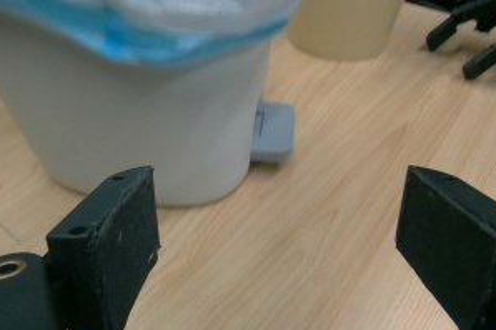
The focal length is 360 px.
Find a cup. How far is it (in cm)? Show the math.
Location: (338, 30)
Opposite edges: (288, 30), (390, 30)
Apparent size = 390 − 288 = 102 px
Real size ≈ 12.5 cm
Depth = focal length × real size / apparent size = 360 × 12.5 / 102 = 44.1 cm
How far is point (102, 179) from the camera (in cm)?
26.2
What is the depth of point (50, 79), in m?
0.202
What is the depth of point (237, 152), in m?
0.263
